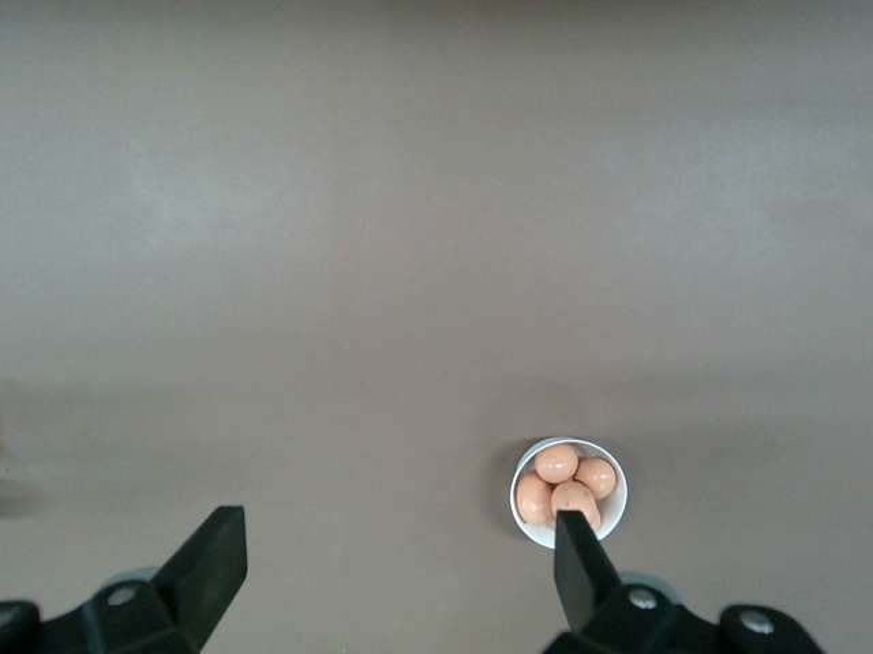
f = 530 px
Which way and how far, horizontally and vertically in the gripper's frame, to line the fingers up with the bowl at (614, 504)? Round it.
20 cm to the right; 17 cm down
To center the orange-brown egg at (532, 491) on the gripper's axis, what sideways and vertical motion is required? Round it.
11 cm to the right; 15 cm down
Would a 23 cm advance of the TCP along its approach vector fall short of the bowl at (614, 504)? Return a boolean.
True
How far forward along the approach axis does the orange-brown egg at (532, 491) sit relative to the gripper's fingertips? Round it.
About 36 cm
